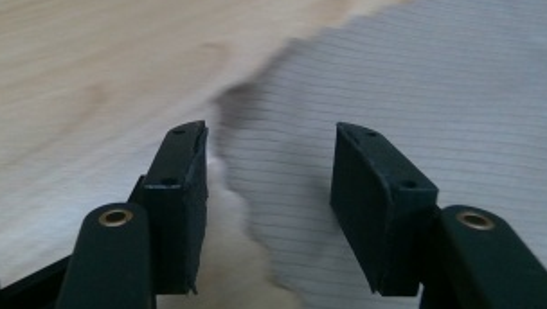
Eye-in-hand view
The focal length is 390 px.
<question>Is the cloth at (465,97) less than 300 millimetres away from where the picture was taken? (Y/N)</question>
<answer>Y</answer>
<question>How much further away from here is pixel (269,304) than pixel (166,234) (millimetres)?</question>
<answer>around 29 millimetres</answer>
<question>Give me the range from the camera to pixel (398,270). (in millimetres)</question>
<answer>around 78 millimetres</answer>
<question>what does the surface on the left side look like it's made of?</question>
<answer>it looks like light-coloured wood with a visible grain.</answer>
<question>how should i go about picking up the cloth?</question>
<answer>pinch it gently near its edge and lift slowly.</answer>
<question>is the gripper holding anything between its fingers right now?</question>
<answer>no, the fingers are open and nothing is gripped between them.</answer>
